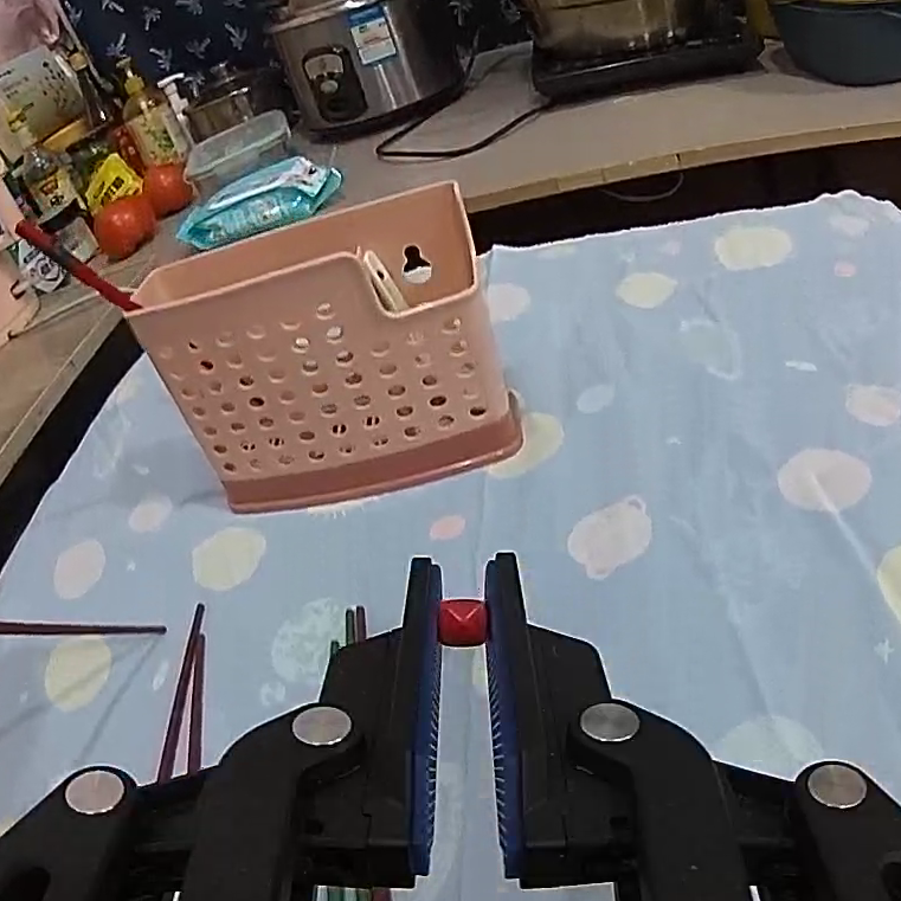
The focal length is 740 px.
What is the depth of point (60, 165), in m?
0.978
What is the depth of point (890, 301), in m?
0.419
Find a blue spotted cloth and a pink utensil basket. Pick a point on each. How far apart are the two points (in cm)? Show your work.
Blue spotted cloth: at (817, 521), depth ≈ 31.2 cm
Pink utensil basket: at (311, 392), depth ≈ 38.2 cm
Gap in the image plane ≈ 25.2 cm
Depth gap = 38.2 − 31.2 = 7.0 cm
Total distance = √(gap in the image plane² + depth gap²) = √(25.2² + 7.0²) = 26.2 cm
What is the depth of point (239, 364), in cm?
37.4
